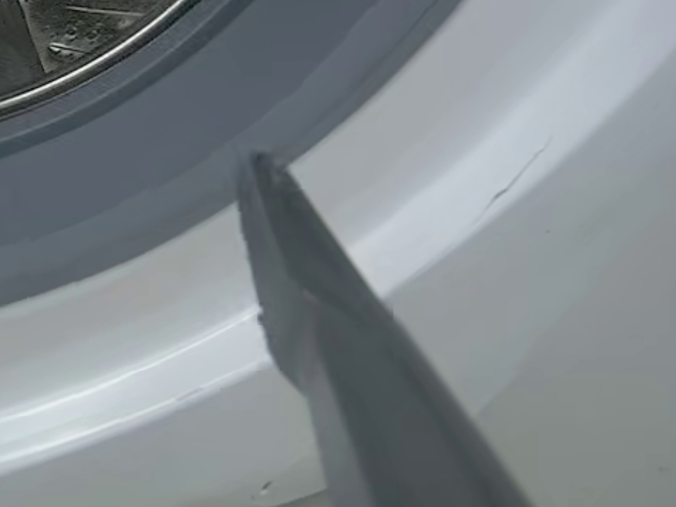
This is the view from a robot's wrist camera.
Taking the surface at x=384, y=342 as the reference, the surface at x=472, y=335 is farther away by 0.320 metres.
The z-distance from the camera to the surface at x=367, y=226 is 0.298 metres.
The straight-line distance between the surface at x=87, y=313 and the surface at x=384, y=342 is 0.206 metres.
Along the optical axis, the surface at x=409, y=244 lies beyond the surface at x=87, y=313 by 0.042 metres.
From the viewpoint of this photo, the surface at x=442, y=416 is 0.073 metres away.
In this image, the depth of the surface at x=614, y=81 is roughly 0.273 metres.
